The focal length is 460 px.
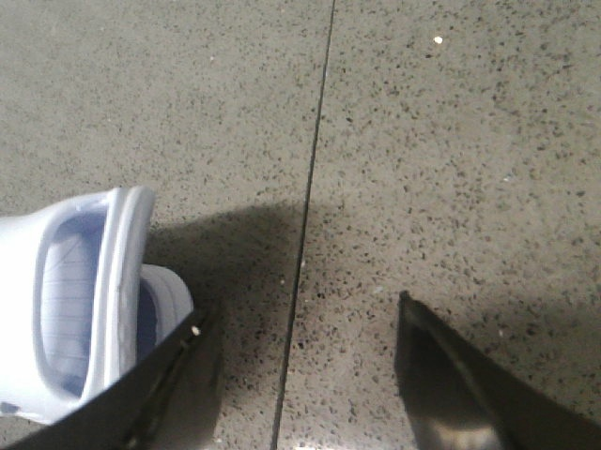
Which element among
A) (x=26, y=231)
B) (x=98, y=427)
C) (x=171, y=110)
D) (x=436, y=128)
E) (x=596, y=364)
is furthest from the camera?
(x=171, y=110)

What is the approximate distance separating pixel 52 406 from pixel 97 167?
0.716 ft

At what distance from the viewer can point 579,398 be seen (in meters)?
0.156

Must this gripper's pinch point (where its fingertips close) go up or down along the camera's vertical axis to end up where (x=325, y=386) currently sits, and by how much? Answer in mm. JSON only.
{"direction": "down", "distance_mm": 43}

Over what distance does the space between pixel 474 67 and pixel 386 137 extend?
5.1cm

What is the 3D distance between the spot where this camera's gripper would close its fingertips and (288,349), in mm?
107

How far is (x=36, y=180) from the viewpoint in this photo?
1.306ft

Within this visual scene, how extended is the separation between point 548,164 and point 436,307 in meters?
0.073

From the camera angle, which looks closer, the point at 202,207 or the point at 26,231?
the point at 26,231

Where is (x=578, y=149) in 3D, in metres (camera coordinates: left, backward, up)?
(-0.111, -0.184, 0.025)

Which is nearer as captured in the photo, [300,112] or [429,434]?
[429,434]

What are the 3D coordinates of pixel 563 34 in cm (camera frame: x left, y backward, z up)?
(-11.7, -20.5, 7.9)

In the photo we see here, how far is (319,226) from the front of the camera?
0.233 meters

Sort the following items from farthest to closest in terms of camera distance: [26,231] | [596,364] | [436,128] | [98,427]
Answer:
[436,128] > [26,231] > [596,364] > [98,427]

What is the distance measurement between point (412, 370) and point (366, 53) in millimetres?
200

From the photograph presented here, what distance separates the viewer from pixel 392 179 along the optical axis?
222 millimetres

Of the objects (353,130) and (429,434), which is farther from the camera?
(353,130)

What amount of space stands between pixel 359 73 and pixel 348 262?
0.356ft

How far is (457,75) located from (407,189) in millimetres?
62

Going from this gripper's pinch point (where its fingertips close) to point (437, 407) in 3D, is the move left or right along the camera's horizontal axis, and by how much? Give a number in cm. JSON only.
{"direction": "right", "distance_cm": 2.3}

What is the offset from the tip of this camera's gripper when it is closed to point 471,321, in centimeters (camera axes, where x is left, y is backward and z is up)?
(-6.5, -6.5, -1.0)

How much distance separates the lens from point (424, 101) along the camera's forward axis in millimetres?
228

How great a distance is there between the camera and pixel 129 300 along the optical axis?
16.3 centimetres

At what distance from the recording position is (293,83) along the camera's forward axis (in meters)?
0.280

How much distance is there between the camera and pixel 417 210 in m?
0.209

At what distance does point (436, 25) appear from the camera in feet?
0.792

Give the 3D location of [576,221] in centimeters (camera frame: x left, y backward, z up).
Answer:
(-10.5, -17.5, -0.3)
